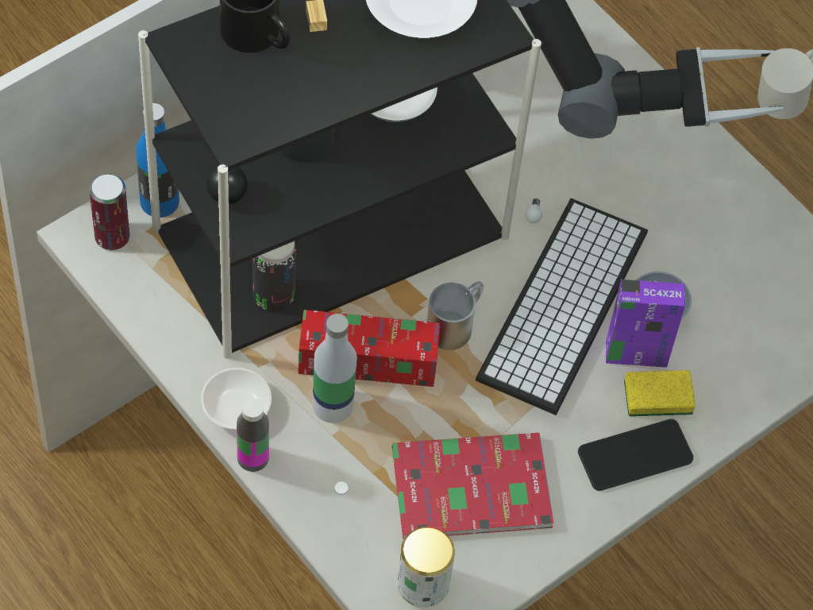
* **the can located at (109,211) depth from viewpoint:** 3.41 m
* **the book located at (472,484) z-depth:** 3.31 m
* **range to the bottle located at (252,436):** 3.23 m
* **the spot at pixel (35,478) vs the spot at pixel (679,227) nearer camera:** The spot at pixel (679,227)
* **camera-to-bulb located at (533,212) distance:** 3.55 m
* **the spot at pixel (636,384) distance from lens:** 3.40 m
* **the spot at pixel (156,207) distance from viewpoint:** 3.46 m
